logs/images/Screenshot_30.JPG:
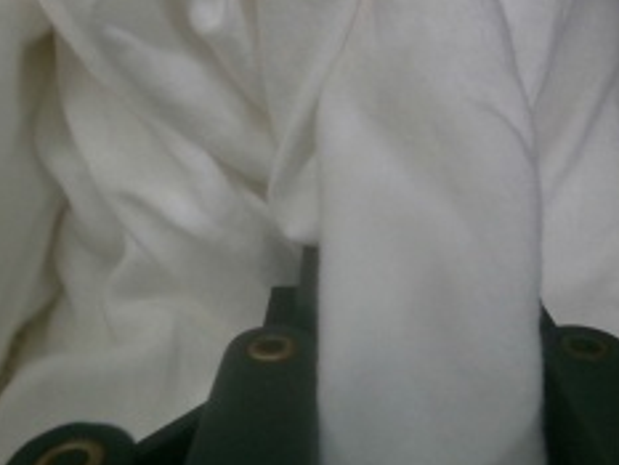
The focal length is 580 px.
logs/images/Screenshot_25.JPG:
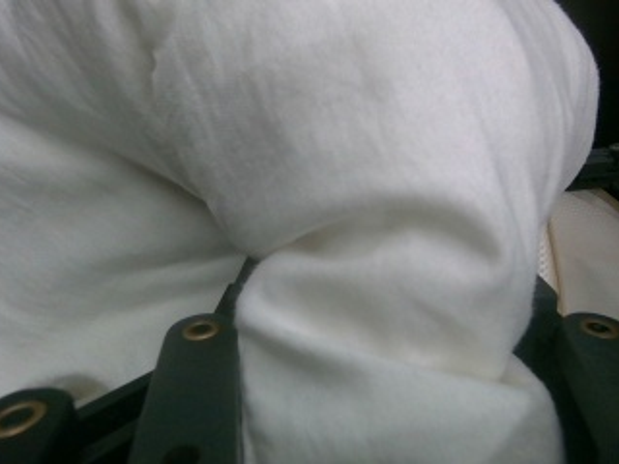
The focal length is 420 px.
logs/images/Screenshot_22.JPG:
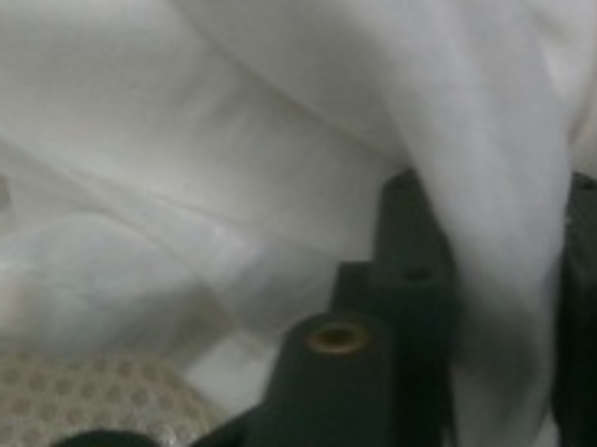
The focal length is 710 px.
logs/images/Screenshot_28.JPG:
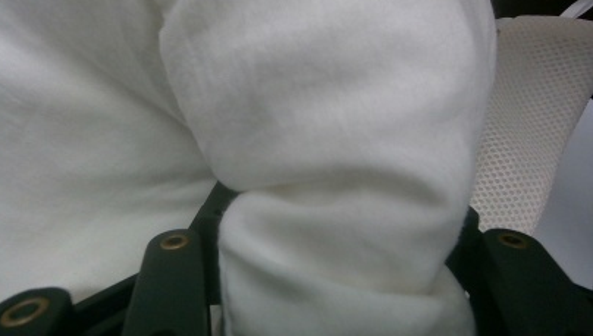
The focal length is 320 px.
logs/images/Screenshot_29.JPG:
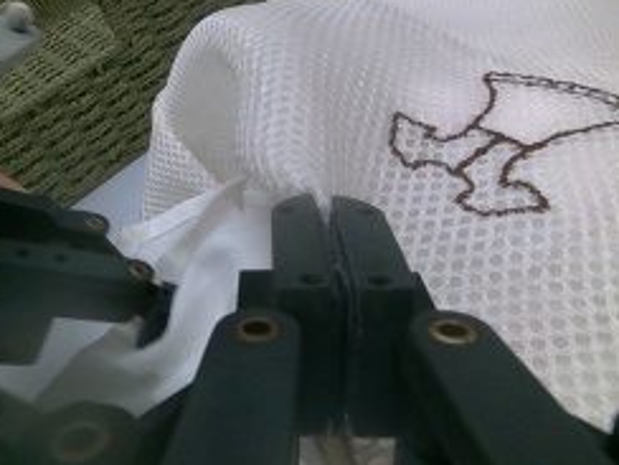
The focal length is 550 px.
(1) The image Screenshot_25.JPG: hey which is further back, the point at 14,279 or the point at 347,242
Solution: I'd go with the point at 14,279.
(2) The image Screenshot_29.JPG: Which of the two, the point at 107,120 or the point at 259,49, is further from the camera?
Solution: The farther one is the point at 107,120.
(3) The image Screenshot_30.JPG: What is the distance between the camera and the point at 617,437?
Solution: I'd estimate 55 millimeters.
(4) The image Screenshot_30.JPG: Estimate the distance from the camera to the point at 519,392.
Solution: Roughly 68 millimeters from the viewpoint.
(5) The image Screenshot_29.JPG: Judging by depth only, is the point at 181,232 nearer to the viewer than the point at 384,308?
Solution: no
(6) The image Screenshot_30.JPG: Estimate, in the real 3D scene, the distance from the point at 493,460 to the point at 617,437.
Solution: I'd say 16 millimeters.
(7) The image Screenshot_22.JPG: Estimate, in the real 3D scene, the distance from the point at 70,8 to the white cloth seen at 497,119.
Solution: Roughly 63 millimeters in a straight line.
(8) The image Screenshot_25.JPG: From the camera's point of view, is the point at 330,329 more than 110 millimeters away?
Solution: no
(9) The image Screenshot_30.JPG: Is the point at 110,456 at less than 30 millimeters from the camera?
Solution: no
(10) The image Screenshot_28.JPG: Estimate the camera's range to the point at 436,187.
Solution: It's 63 millimeters away.
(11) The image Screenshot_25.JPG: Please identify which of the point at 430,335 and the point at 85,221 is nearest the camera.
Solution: The point at 430,335, by the look of it.
